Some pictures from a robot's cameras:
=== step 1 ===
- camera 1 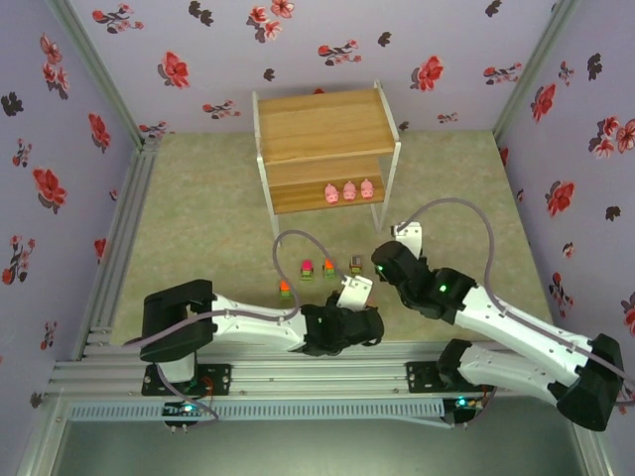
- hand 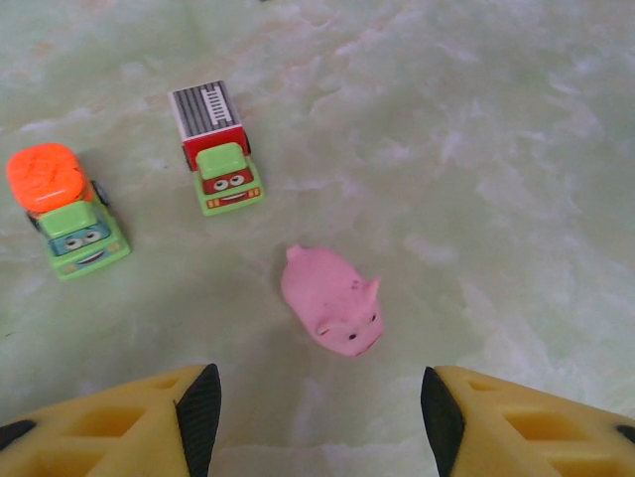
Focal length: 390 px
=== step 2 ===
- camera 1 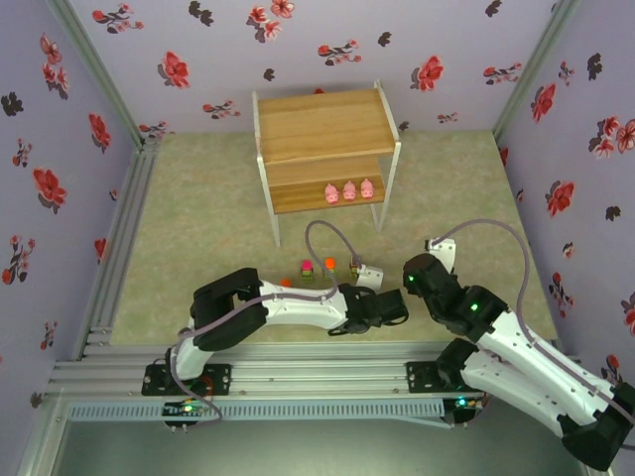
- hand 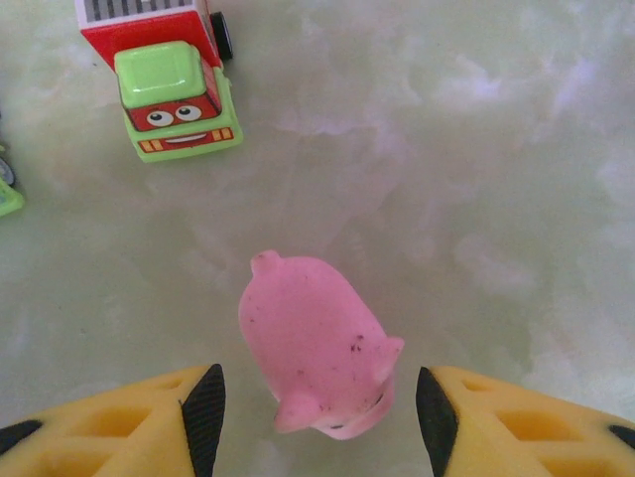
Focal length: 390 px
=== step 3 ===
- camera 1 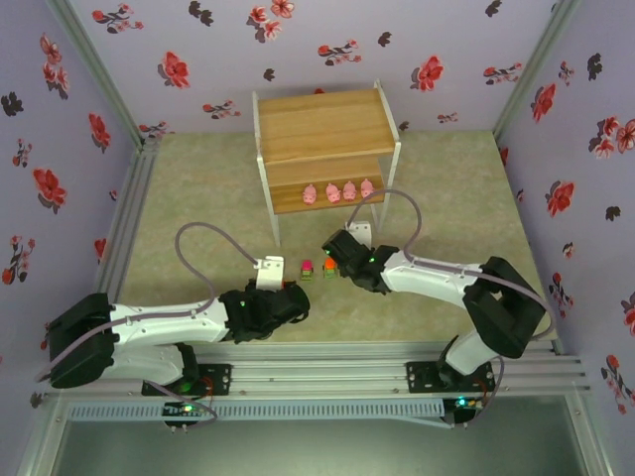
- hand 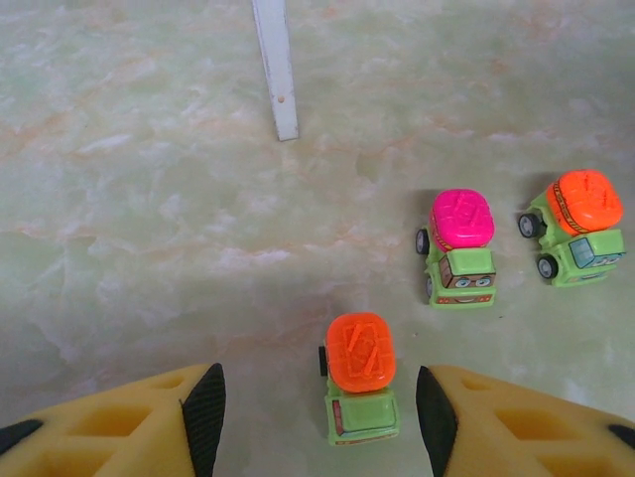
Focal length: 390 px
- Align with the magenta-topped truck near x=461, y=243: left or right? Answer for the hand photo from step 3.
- Right for the magenta-topped truck near x=461, y=243.
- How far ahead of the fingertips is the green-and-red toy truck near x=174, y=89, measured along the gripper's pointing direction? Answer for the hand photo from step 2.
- Looks like 0.028 m.
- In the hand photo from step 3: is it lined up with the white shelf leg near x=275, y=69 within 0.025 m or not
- no
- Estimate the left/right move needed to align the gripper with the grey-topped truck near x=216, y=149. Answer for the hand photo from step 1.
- Should be 0.046 m to the left.
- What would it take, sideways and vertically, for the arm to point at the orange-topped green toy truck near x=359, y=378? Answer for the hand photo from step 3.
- Adjust 0.014 m to the right and 0.042 m down.
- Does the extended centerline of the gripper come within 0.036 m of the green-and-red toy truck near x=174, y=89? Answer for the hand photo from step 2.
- no
